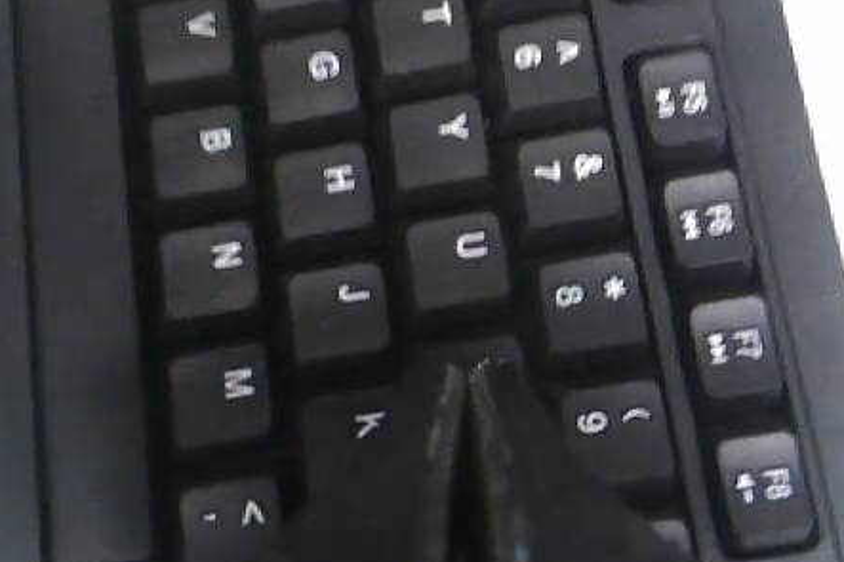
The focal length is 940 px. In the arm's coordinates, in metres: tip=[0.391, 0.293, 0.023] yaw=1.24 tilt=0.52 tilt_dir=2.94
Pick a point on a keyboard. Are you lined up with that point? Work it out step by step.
Keyboard: at (322, 84)
Going straight down, the gripper lands at: (468, 466)
Gap right in the picture ≈ -0.024 m
Gap up in the picture ≈ 0.058 m
Picture right, in the arm's axes = (cos(yaw), sin(yaw)) = (cos(1.24), sin(1.24)) = (0.325, 0.946)
Picture up, in the arm's axes = (-sin(yaw), cos(yaw)) = (-0.946, 0.325)
Move = gap right × picture right + gap up × picture up = -0.024 × (0.325, 0.946) + 0.058 × (-0.946, 0.325) = (-0.063, -0.004) m
Goal = tip + move = (0.391, 0.293) + (-0.063, -0.004) = (0.328, 0.289) m
Length of the move = √((-0.063)² + (-0.004)²) = 0.063 m
Lined up (within 0.02 m)? 0.063 ≥ 0.02, so no
